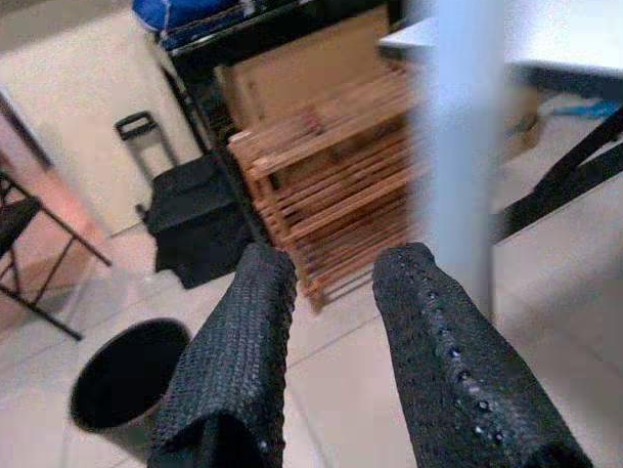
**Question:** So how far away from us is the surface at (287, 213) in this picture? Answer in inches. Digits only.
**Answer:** 40.4

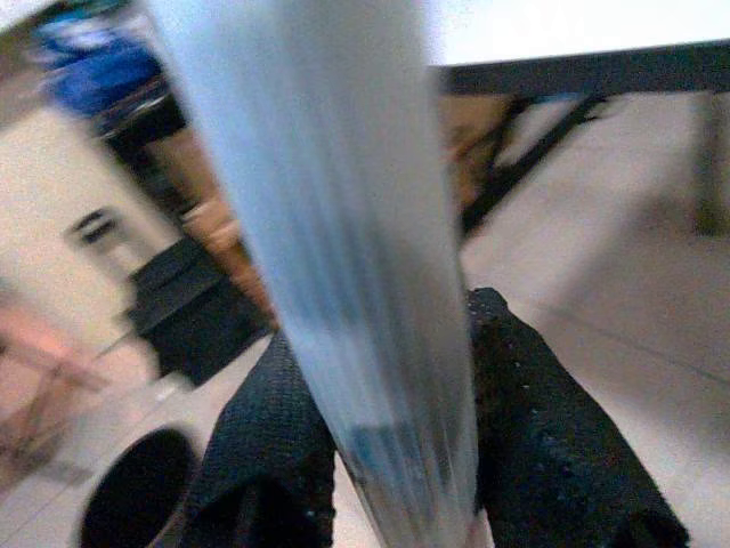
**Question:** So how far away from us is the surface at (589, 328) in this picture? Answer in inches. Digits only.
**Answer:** 34.2

